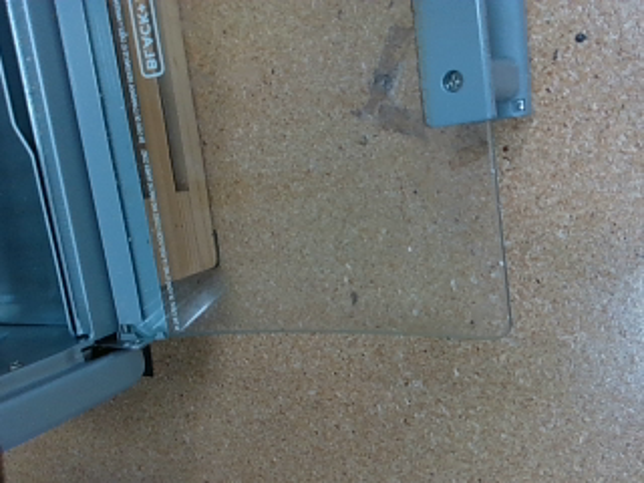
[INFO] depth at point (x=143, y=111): 26.9 cm
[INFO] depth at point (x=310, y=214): 30.4 cm
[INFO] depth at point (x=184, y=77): 31.9 cm
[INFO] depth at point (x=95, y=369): 26.3 cm
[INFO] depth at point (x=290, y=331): 32.5 cm
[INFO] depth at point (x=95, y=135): 26.6 cm
